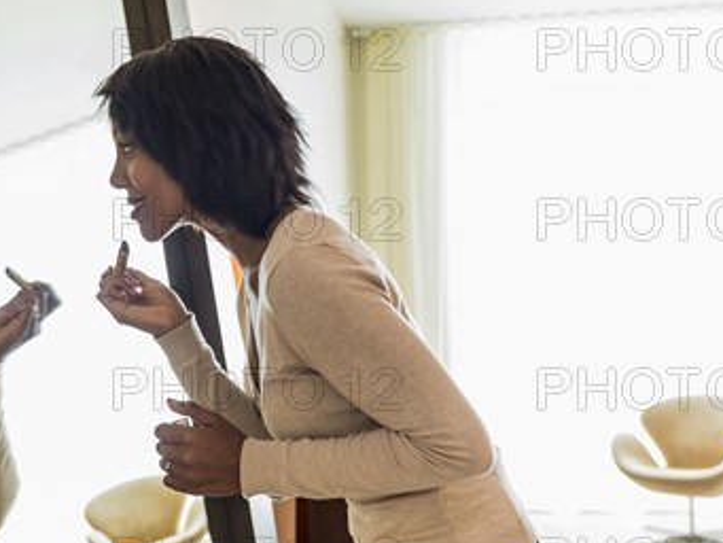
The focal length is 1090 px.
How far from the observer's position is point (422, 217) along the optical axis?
5.67 meters

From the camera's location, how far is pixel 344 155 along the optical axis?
5.36 m

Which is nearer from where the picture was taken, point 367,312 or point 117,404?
point 367,312

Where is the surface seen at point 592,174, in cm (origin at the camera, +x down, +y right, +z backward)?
(-49, 118, -559)

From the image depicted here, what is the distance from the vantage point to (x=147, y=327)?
1.26 metres

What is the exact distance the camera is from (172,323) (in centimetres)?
128

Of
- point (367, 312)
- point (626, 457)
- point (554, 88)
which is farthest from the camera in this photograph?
point (554, 88)

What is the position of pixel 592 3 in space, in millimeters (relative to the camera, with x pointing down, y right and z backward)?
(-1279, 1100, -5232)

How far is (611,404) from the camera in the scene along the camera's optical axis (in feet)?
18.3

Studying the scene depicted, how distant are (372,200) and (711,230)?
5.63 ft

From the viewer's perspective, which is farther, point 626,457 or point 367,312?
point 626,457

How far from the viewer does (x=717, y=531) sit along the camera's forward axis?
493 cm

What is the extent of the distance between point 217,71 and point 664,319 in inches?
186

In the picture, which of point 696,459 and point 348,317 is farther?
point 696,459

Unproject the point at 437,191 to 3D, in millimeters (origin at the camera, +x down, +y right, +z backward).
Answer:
(-413, 395, -5662)

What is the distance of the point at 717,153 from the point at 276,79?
303cm

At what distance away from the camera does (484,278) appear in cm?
567

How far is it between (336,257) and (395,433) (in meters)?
0.18

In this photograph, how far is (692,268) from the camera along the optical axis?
5.51m

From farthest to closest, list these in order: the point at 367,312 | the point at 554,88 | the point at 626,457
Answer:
the point at 554,88, the point at 626,457, the point at 367,312

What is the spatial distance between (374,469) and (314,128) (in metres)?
3.10

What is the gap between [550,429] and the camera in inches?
220

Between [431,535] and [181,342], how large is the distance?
0.37 meters
